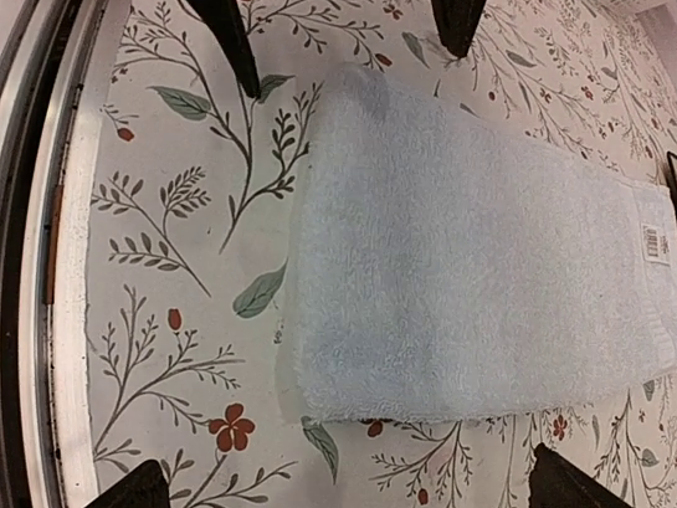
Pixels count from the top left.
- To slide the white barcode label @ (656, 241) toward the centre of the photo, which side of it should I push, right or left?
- Right.
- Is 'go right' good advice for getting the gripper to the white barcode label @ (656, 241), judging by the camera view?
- Yes.
